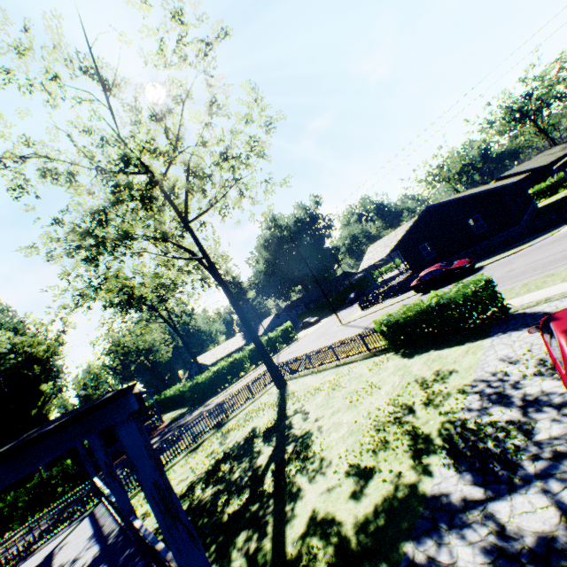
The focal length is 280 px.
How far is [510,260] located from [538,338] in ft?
44.7

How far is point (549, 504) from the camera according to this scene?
4.13 meters

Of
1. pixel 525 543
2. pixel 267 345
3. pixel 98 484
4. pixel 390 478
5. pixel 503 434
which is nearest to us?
pixel 525 543

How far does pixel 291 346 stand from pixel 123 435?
38634mm

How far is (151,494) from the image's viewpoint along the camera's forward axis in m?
3.01

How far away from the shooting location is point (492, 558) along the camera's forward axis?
3.89m

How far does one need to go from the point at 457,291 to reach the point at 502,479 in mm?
8088

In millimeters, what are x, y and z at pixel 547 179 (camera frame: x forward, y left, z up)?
(44375, -41255, 16294)

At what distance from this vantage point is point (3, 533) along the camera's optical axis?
22.5m

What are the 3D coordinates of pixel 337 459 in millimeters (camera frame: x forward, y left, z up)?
(8102, -1557, -5026)

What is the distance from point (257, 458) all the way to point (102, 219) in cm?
1655

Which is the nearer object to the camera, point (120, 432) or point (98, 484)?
point (120, 432)

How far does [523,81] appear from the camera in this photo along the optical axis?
52000 mm

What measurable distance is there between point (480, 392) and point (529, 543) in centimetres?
414

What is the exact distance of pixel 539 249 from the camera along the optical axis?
17.5m

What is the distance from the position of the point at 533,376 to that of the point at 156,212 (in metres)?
22.2

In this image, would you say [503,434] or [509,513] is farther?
[503,434]

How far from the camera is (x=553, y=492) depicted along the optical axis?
4.26 m

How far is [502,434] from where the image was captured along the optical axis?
5.77 m

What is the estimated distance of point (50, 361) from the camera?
198ft

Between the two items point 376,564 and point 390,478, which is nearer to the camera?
point 376,564

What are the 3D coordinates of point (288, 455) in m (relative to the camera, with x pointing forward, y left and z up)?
(9.93, -0.17, -6.04)

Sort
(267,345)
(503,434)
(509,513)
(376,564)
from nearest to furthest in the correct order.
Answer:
1. (509,513)
2. (376,564)
3. (503,434)
4. (267,345)
